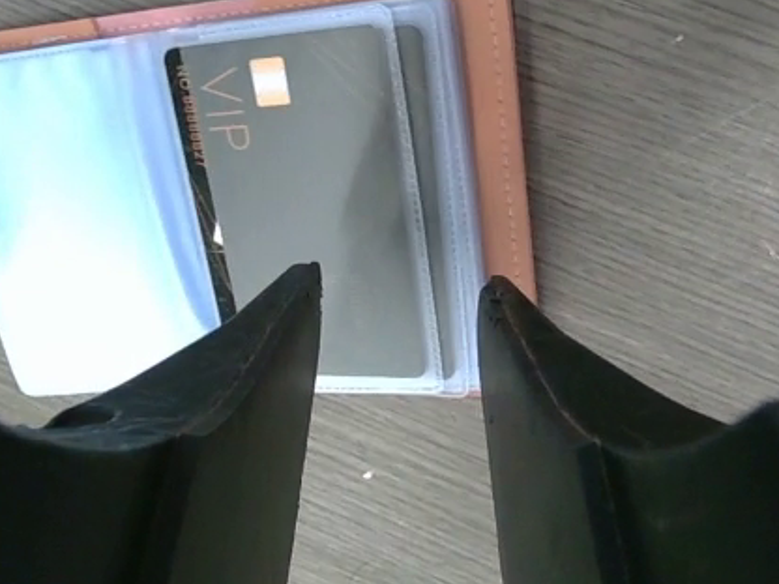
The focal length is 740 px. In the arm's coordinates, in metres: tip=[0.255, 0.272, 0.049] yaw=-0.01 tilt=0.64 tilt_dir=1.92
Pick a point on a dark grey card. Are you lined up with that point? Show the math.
Dark grey card: at (315, 191)
Spot straight below the gripper: (422, 249)
Offset right in the picture ≈ -0.026 m
Offset up in the picture ≈ 0.012 m
Picture right, in the arm's axes = (cos(yaw), sin(yaw)) = (cos(-0.01), sin(-0.01)) = (1.000, -0.010)
Picture up, in the arm's axes = (-sin(yaw), cos(yaw)) = (0.010, 1.000)
Move = offset right * picture right + offset up * picture up = -0.026 * (1.000, -0.010) + 0.012 * (0.010, 1.000) = (-0.026, 0.012) m
Target = tip + move = (0.255, 0.272) + (-0.026, 0.012) = (0.229, 0.284) m
Length of the move = sqrt((-0.026)^2 + 0.012^2) = 0.029 m
Lined up (within 0.02 m)? 0.029 >= 0.02, so no
